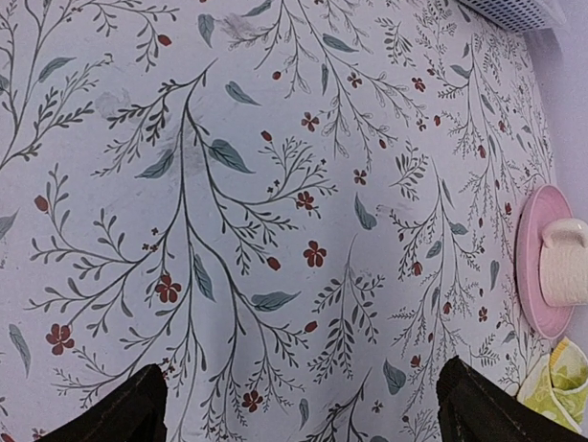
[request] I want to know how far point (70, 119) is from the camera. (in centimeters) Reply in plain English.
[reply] Measured from the camera, point (70, 119) is 16.0 centimeters away.
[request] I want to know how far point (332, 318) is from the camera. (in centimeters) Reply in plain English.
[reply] Measured from the camera, point (332, 318) is 21.4 centimeters away.
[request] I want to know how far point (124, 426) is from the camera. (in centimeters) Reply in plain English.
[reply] Measured from the camera, point (124, 426) is 6.7 centimeters away.
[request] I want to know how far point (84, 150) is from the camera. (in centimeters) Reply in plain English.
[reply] Measured from the camera, point (84, 150) is 16.3 centimeters away.
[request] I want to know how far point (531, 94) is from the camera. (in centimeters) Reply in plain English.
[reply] Measured from the camera, point (531, 94) is 40.0 centimeters away.
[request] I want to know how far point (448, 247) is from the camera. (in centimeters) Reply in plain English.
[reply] Measured from the camera, point (448, 247) is 26.7 centimeters away.
